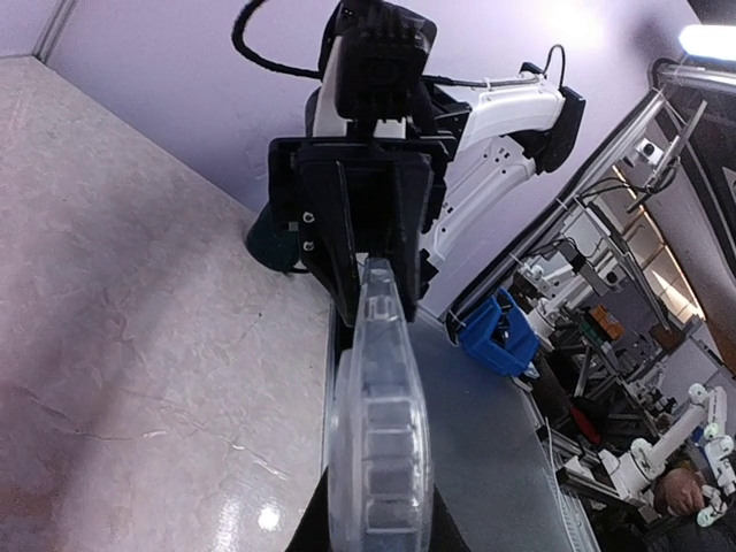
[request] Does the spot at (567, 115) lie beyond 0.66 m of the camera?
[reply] No
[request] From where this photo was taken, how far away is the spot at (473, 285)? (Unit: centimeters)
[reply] Approximately 82.7 cm.
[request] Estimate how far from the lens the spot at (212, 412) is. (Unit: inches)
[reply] It's roughly 12.1 in from the lens.
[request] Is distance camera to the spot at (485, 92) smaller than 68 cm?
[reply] Yes
